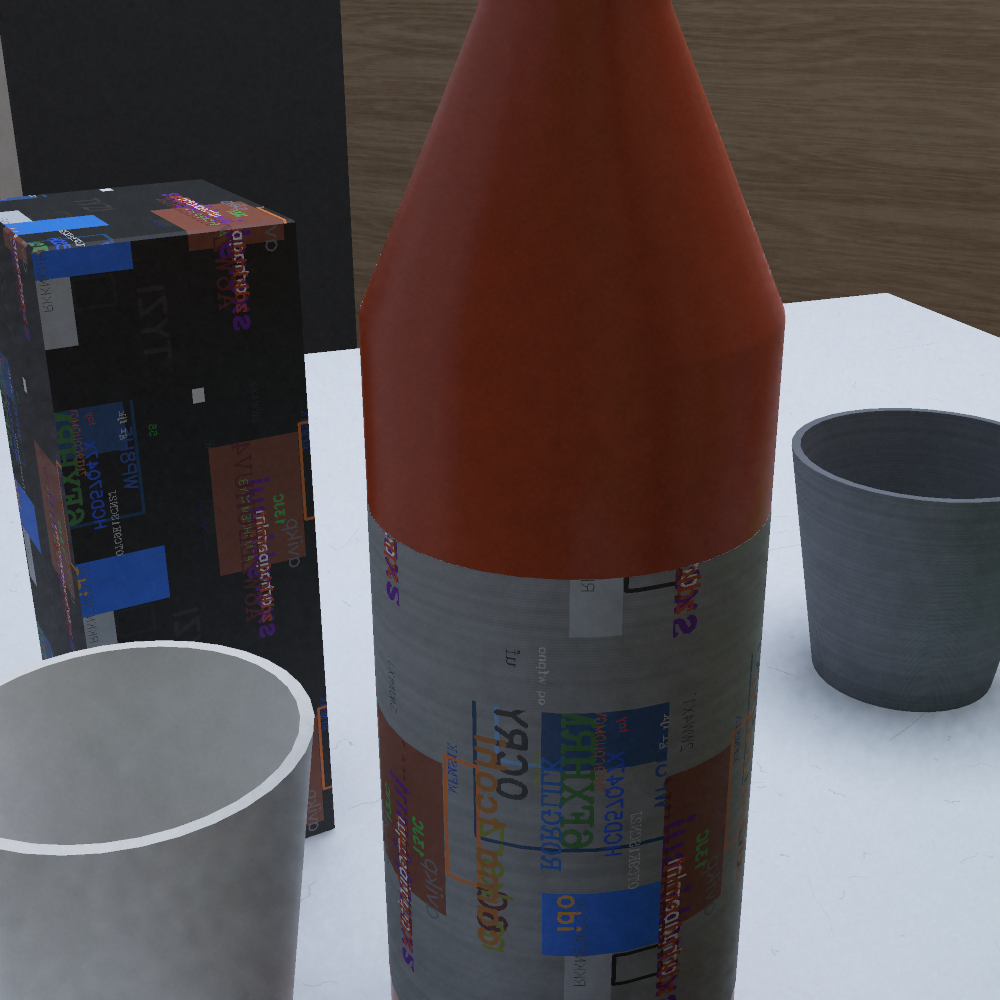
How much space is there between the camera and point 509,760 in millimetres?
241

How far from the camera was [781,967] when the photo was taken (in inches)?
14.02

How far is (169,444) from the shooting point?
0.34 meters

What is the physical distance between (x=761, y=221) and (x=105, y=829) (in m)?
2.52

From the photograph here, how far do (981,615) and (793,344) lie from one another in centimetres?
45.1

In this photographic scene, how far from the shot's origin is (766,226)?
8.827 feet

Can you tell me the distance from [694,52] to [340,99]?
4.273ft

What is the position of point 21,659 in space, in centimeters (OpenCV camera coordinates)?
(-17.8, 5.9, 50.9)

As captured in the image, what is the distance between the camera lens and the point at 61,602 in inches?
14.56

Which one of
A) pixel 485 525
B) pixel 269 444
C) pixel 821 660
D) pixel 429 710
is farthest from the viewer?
pixel 821 660

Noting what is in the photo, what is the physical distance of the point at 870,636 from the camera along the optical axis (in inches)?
18.17

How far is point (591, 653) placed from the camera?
0.23 meters

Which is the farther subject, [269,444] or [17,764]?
[269,444]

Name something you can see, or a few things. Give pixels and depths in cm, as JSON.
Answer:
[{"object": "box", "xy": [164, 428], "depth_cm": 34.1}]

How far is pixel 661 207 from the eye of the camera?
0.21 metres

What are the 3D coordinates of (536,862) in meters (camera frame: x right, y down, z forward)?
(0.007, 0.066, 0.248)

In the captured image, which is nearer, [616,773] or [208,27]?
[616,773]

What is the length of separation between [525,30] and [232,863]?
0.530 ft
